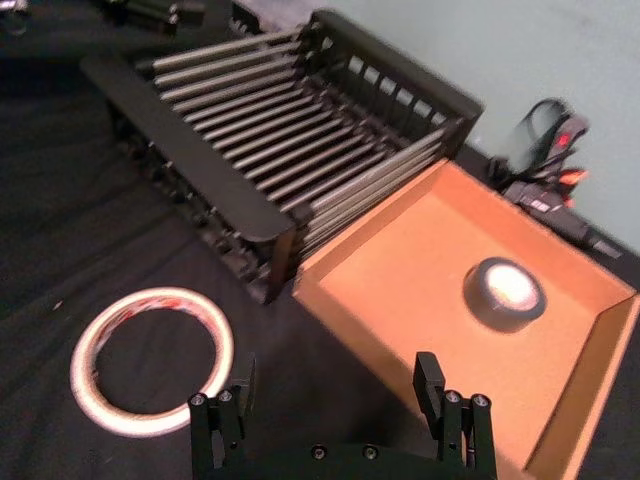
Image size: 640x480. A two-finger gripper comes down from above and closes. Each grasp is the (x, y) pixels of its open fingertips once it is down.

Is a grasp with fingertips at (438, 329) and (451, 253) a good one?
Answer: No

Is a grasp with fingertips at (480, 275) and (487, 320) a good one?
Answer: No

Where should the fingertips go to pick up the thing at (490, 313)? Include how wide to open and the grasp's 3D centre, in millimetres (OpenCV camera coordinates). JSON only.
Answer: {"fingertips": [[460, 266], [538, 336]], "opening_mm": 82, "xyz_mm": [146, 45, 327]}

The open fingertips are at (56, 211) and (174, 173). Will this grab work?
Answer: No

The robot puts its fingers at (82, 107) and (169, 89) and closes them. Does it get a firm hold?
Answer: No

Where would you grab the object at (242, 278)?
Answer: [[106, 164], [206, 135]]

